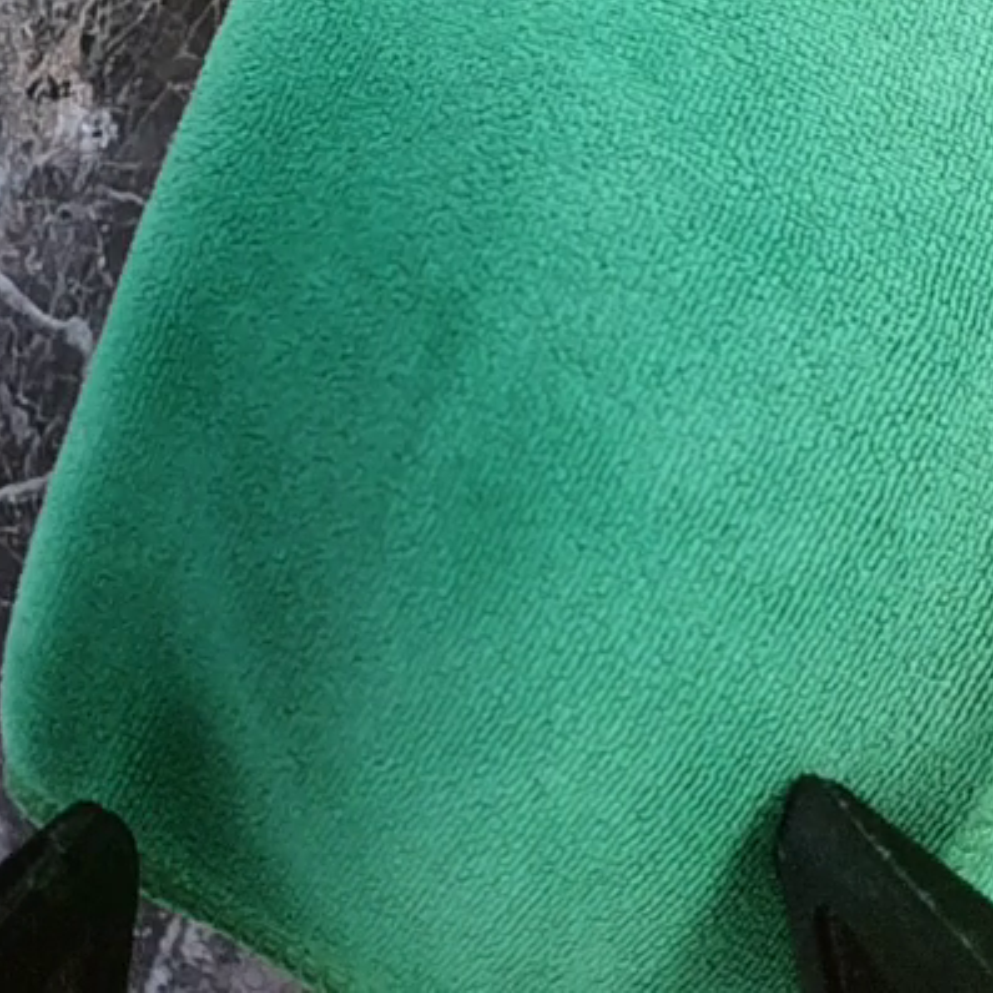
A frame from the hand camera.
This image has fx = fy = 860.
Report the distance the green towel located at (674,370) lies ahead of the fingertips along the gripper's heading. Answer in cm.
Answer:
approximately 2.5 centimeters
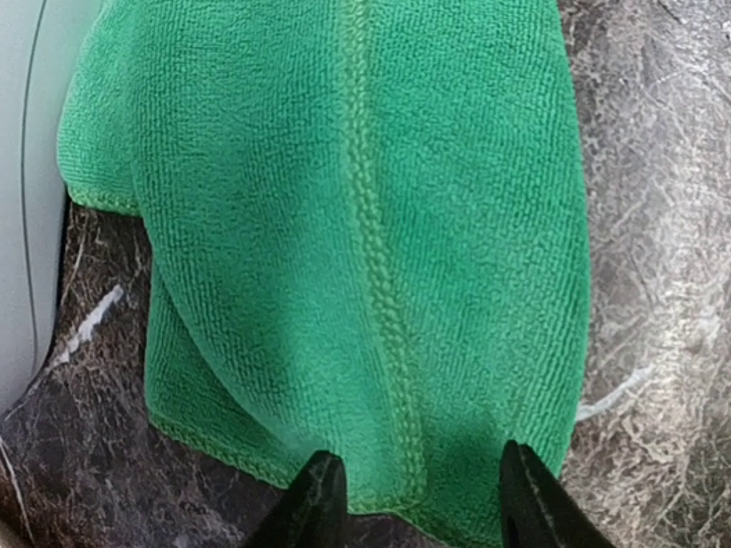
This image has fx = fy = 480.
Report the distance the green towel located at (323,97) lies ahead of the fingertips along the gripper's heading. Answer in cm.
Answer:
approximately 4.3 centimeters
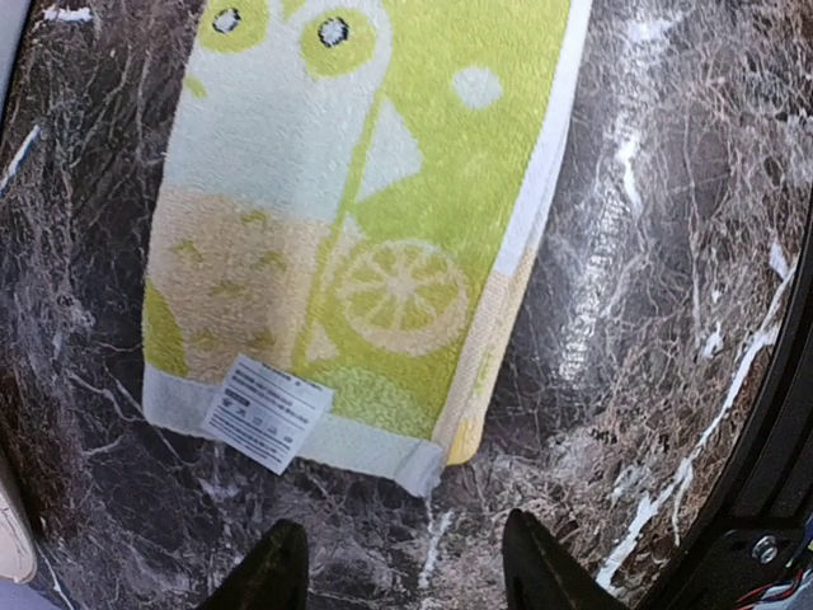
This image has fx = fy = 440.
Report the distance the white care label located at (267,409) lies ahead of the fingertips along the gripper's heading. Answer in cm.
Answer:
approximately 4.0 centimeters
